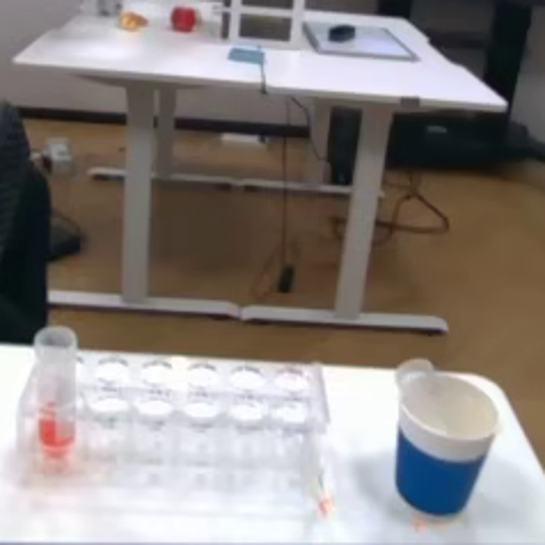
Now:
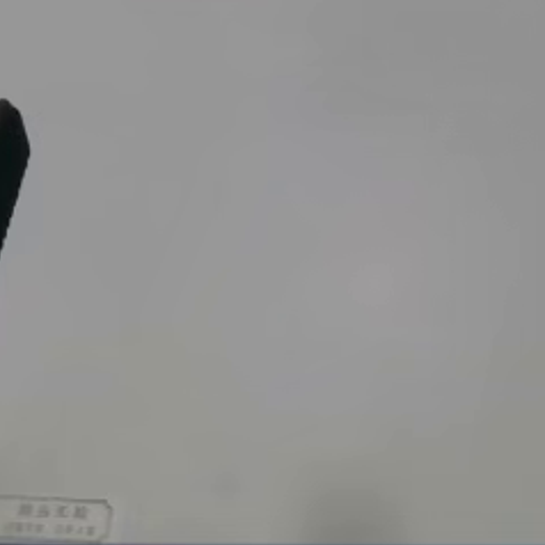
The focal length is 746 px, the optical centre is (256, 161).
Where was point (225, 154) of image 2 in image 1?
out of view
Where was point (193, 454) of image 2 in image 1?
out of view
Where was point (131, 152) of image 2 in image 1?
out of view
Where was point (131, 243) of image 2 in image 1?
out of view
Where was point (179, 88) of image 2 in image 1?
out of view
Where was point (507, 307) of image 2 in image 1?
out of view
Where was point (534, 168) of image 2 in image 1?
out of view
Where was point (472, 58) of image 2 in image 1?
out of view
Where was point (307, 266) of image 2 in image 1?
out of view
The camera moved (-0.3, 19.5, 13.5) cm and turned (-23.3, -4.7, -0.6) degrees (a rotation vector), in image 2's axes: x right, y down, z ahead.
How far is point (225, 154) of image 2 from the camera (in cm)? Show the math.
Match in image 1: out of view, so can't triangulate
Depth by eye ≈ 32.8 cm
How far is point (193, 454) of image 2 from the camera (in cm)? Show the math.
Match in image 1: out of view, so can't triangulate
Depth by eye ≈ 23.2 cm
